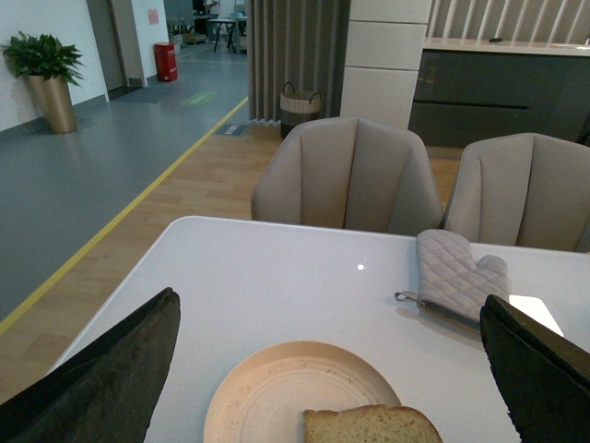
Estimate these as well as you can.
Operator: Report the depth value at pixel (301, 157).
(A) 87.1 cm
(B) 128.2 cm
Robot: (A)
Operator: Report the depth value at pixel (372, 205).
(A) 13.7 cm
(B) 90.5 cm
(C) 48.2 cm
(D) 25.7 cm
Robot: (B)
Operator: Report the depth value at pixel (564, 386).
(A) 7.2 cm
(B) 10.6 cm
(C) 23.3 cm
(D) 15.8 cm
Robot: (A)
